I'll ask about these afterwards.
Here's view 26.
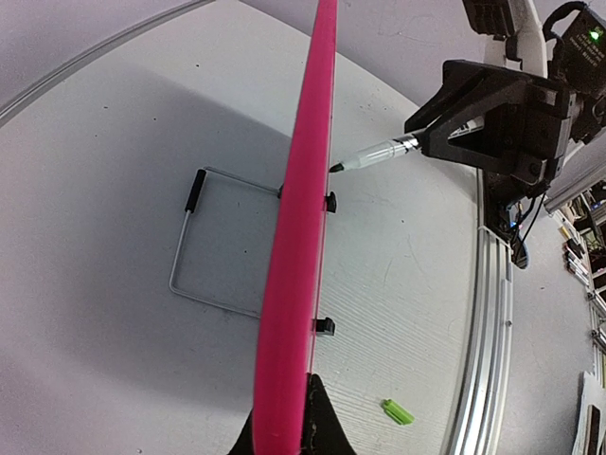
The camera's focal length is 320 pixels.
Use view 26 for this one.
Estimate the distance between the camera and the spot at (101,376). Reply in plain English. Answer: The camera is 22.5 cm from the spot at (101,376).
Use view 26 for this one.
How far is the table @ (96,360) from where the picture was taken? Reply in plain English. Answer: Maybe 23.0 cm.
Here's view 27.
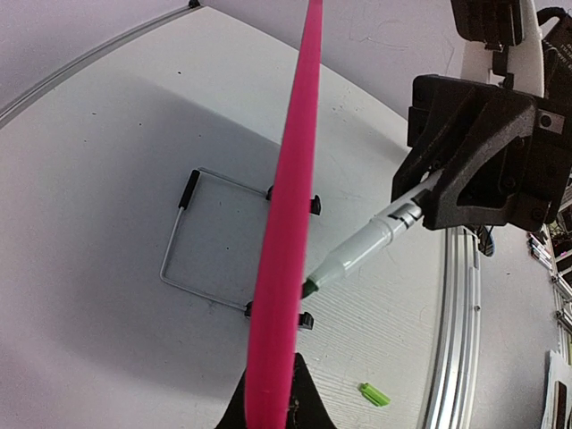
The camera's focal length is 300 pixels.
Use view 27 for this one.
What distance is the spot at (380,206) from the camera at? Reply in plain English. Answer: About 47.9 cm from the camera.
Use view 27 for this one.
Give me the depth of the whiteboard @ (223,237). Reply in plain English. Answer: Around 34.9 cm.
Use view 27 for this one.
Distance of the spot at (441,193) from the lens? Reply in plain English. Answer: 9.0 cm from the camera.
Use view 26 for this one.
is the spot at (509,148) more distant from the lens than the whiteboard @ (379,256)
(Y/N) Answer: N.
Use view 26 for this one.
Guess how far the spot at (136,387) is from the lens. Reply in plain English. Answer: 23.4 cm from the camera.
